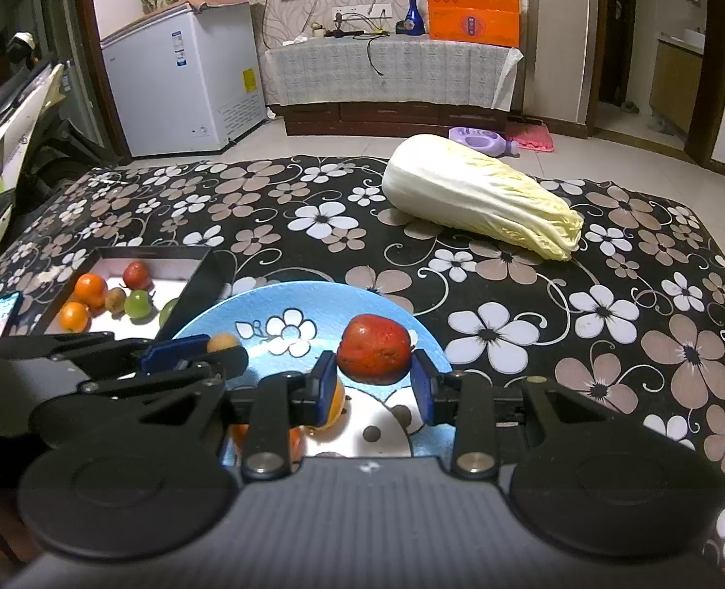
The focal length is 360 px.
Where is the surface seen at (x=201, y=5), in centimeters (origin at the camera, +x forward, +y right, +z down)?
(115.7, -77.9, -134.2)

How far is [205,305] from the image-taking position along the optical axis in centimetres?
29.2

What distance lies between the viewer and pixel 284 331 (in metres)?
0.268

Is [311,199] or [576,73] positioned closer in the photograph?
[311,199]

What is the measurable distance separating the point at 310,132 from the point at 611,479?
1.985 m

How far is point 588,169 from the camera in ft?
4.599

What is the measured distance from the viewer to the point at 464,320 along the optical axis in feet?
0.901

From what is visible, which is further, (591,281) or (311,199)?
(311,199)

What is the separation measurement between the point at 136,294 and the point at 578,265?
42.0cm

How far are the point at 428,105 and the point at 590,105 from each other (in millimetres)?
999

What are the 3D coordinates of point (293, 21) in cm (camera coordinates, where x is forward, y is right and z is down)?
(165.8, -42.1, -160.2)

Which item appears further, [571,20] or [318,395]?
[571,20]

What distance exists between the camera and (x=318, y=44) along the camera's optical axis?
1413 millimetres

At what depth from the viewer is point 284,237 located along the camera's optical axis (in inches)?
14.56

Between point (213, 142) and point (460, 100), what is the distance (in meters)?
1.283

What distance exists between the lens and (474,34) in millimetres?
1203

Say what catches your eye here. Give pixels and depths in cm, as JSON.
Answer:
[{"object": "wrinkled red fruit", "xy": [374, 353], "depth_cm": 13.7}]

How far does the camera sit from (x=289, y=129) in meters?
1.805
